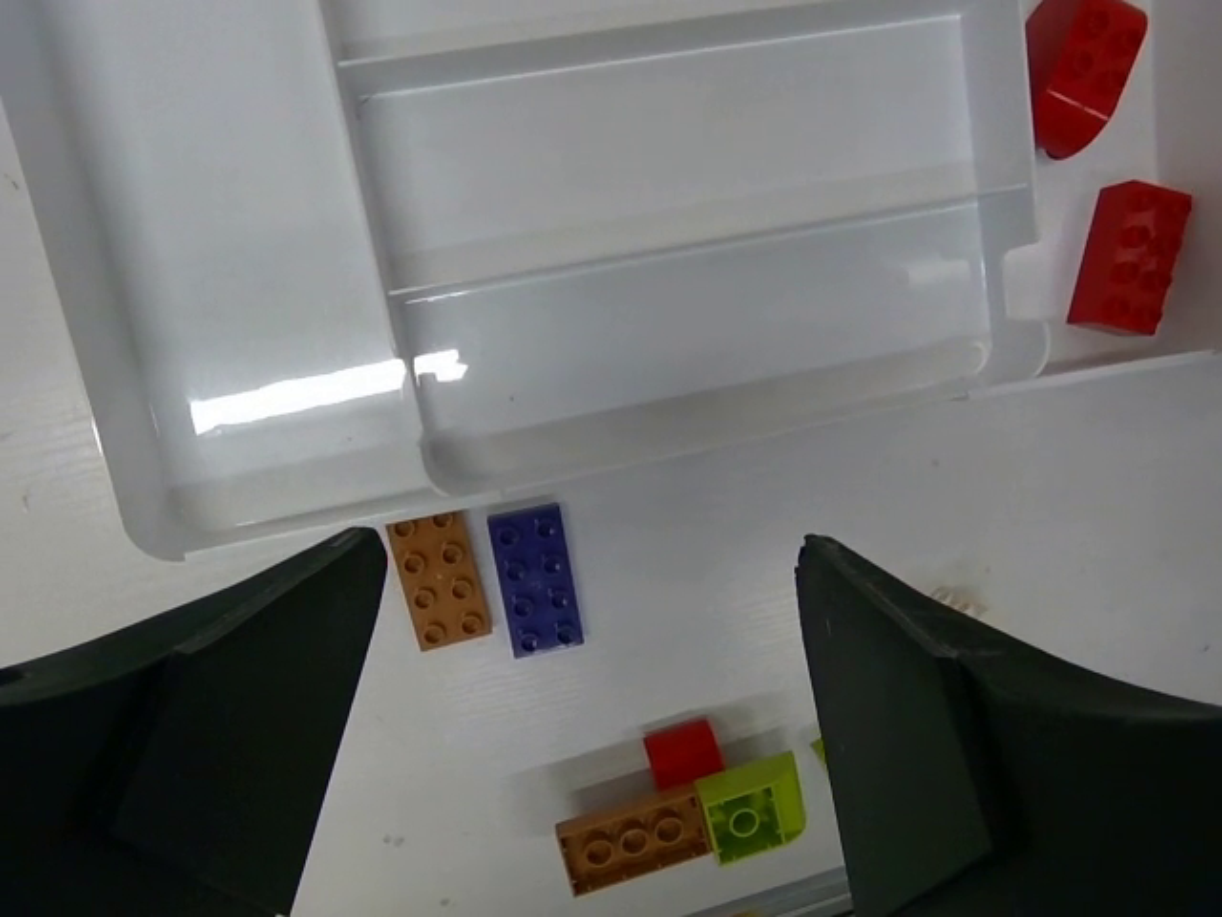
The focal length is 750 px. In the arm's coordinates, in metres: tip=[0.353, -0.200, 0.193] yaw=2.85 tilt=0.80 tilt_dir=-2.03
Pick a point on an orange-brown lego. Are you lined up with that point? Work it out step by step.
Orange-brown lego: at (631, 849)
Going straight down, the gripper lands at: (526, 463)
Error right in the image ≈ 0.045 m
Error up in the image ≈ -0.169 m
Image right, in the arm's axes = (cos(yaw), sin(yaw)) = (cos(2.85), sin(2.85)) = (-0.958, 0.287)
Image up, in the arm's axes = (-sin(yaw), cos(yaw)) = (-0.287, -0.958)
Move = error right * image right + error up * image up = 0.045 * (-0.958, 0.287) + (-0.169) * (-0.287, -0.958) = (0.005, 0.175) m
Goal = tip + move = (0.353, -0.200) + (0.005, 0.175) = (0.358, -0.025) m
Length of the move = sqrt(0.005^2 + 0.175^2) = 0.175 m
Lined up (within 0.02 m)? 0.175 >= 0.02, so no
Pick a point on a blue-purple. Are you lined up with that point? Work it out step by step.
Blue-purple: at (535, 579)
Going straight down, the gripper lands at: (526, 463)
Error right in the image ≈ 0.004 m
Error up in the image ≈ -0.050 m
Image right, in the arm's axes = (cos(yaw), sin(yaw)) = (cos(2.85), sin(2.85)) = (-0.958, 0.287)
Image up, in the arm's axes = (-sin(yaw), cos(yaw)) = (-0.287, -0.958)
Move = error right * image right + error up * image up = 0.004 * (-0.958, 0.287) + (-0.050) * (-0.287, -0.958) = (0.011, 0.049) m
Goal = tip + move = (0.353, -0.200) + (0.011, 0.049) = (0.364, -0.151) m
Length of the move = sqrt(0.011^2 + 0.049^2) = 0.050 m
Lined up (within 0.02 m)? 0.050 >= 0.02, so no
